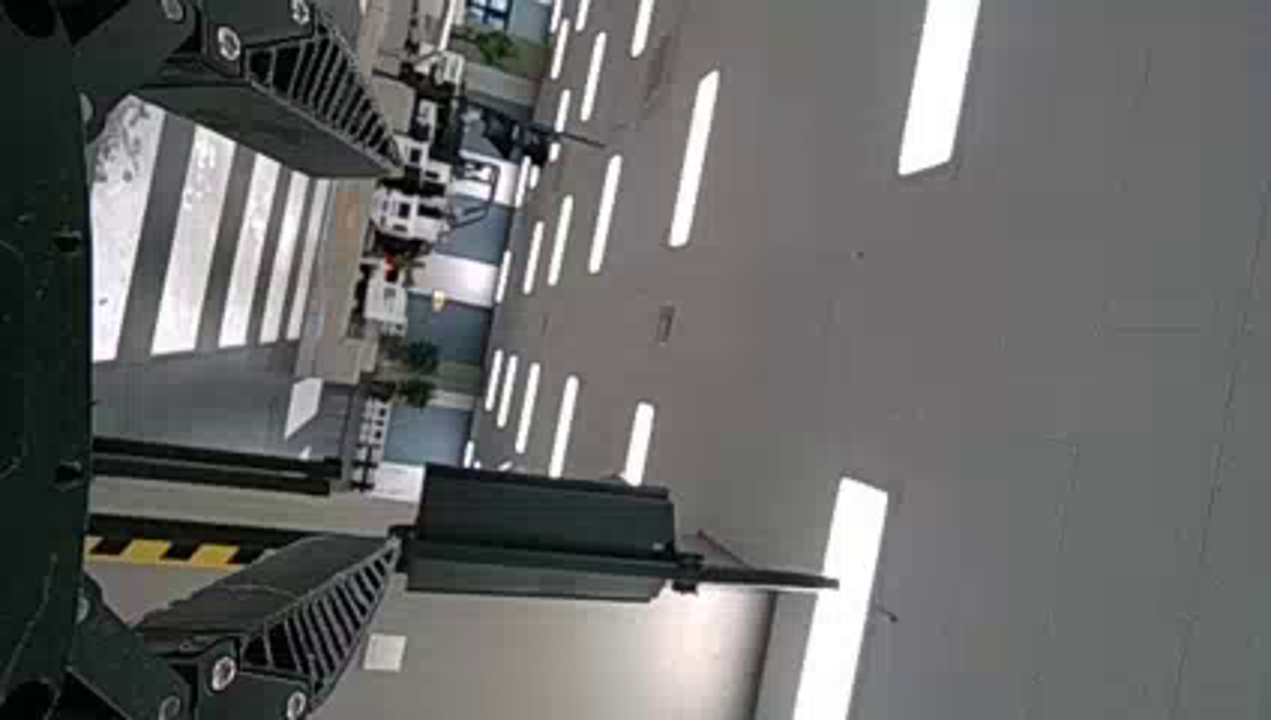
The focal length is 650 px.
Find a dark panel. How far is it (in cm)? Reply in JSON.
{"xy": [541, 532], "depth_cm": 170.1}
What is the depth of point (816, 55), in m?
3.194
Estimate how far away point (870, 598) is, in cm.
221.4
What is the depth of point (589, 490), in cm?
180.9
